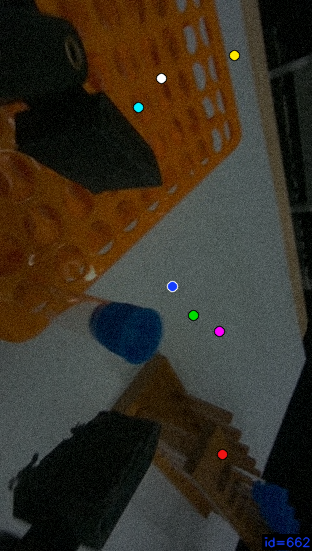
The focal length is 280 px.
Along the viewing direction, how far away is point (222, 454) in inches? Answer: Looks like 7.8 in.
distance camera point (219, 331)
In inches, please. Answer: 13.7 in or so.
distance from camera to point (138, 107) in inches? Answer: It's roughly 6.4 in from the lens.
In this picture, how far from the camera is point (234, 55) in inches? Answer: I'd estimate 12.3 in.
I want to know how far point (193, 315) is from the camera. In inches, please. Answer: It's roughly 12.0 in from the lens.
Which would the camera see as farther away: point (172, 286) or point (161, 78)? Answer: Point (172, 286) is further away.
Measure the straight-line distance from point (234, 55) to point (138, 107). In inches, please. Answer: It's about 9.1 in.
